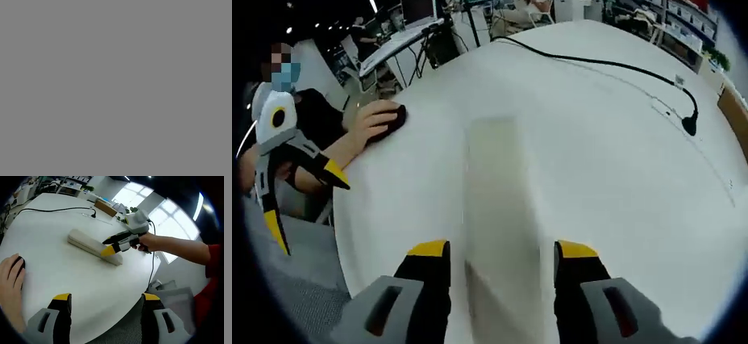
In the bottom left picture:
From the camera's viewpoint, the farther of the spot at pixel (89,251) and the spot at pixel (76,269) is the spot at pixel (89,251).
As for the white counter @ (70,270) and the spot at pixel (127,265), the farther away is the spot at pixel (127,265).
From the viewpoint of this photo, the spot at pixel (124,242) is 22.5 centimeters away.
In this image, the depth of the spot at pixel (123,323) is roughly 18.6 centimeters.
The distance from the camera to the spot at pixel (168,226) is 166.0 centimeters.
